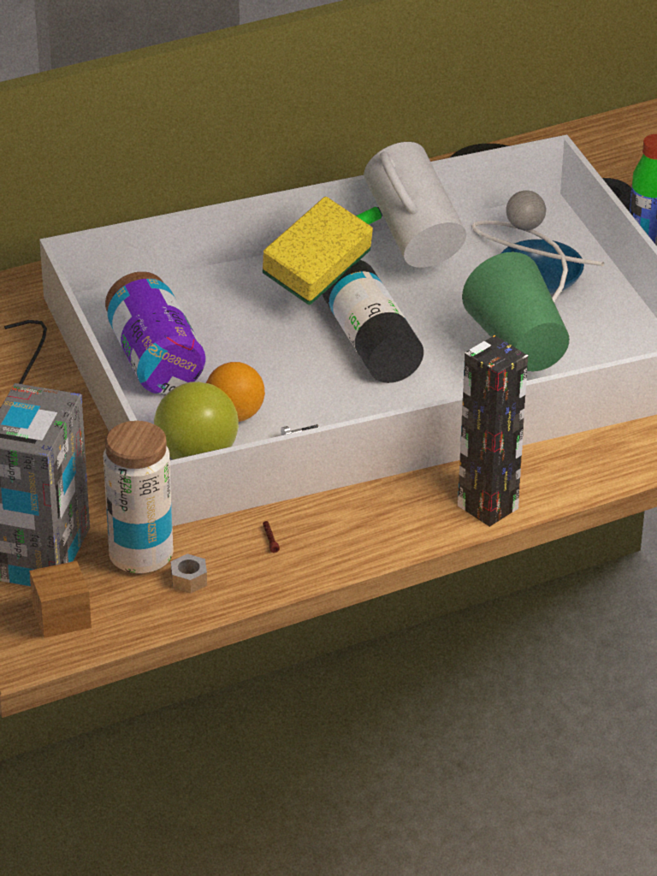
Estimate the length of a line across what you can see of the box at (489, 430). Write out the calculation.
Physical size: about 5.7 cm
Opposite edges: (461, 429), (522, 433)
Size in the image = sqrt((522 - 461)^2 + (433 - 429)^2) = 61 px
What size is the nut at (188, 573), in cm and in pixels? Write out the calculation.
Physical size: about 3.2 cm
Opposite edges: (171, 573), (206, 573)
Size in the image = 206 - 171 = 35 px
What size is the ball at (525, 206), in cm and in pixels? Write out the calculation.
Physical size: about 4.2 cm
Opposite edges: (525, 190), (525, 229)
Size in the image = 229 - 190 = 39 px
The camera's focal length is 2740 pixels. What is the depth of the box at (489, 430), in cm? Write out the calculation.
Depth = focal length * physical size / size in the image = 2740 * 5.7 / 61 = 256.0 cm
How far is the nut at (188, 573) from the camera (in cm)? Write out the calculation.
Depth = focal length * physical size / size in the image = 2740 * 3.2 / 35 = 250.5 cm
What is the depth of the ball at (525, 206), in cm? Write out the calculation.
Depth = focal length * physical size / size in the image = 2740 * 4.2 / 39 = 295.1 cm
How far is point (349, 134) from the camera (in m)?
3.11
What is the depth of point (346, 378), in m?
2.79
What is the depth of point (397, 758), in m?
3.45
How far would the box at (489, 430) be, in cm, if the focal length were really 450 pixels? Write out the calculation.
Depth = focal length * physical size / size in the image = 450 * 5.7 / 61 = 42.0 cm
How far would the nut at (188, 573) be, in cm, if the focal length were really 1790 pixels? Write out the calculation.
Depth = focal length * physical size / size in the image = 1790 * 3.2 / 35 = 163.7 cm
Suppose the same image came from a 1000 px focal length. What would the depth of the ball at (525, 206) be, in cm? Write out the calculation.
Depth = focal length * physical size / size in the image = 1000 * 4.2 / 39 = 107.7 cm
